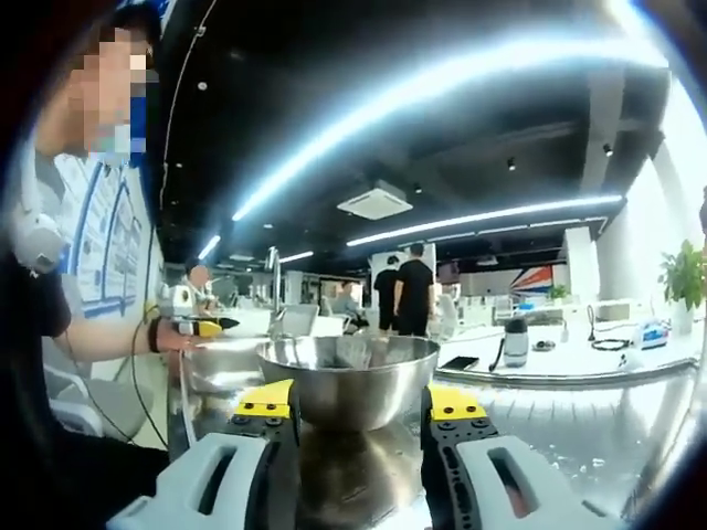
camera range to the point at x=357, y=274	532.3 cm.
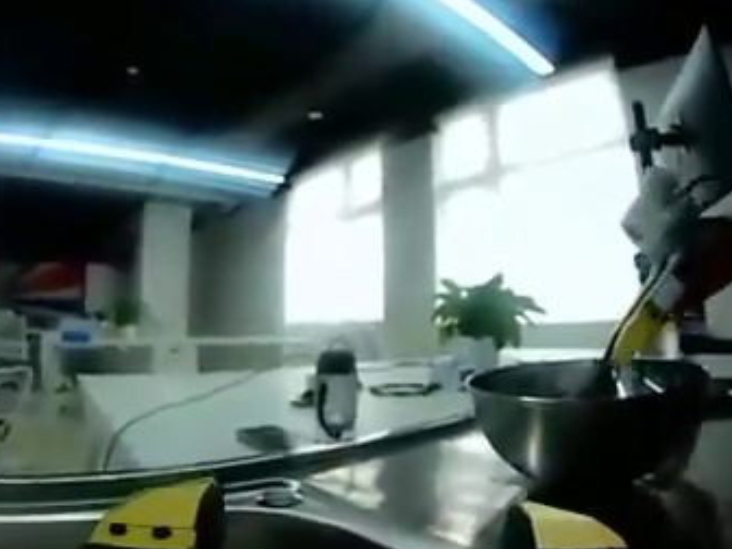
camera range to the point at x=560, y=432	27.4 cm.
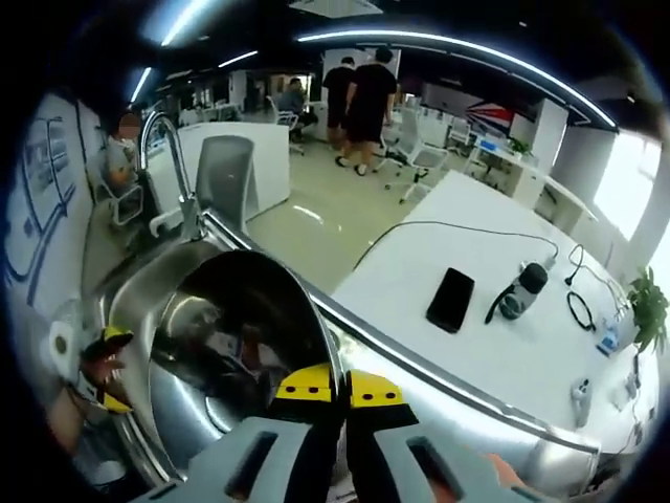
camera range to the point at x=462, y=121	352.0 cm.
